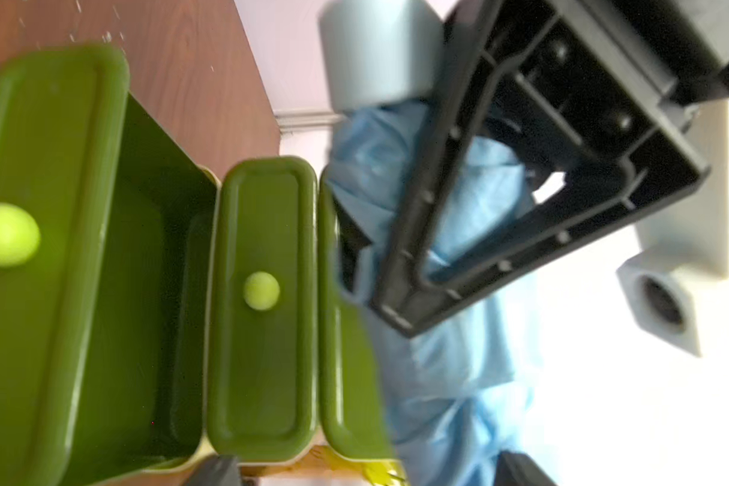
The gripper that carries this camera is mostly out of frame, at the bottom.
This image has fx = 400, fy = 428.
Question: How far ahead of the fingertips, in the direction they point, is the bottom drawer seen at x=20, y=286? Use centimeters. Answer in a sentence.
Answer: In the pointing direction, the distance still to close between the jaws and the bottom drawer seen at x=20, y=286 is 8.3 cm.

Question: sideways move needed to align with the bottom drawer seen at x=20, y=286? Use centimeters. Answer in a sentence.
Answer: The lateral shift required before the jaws line up with the bottom drawer seen at x=20, y=286 is 14.2 cm to the left.

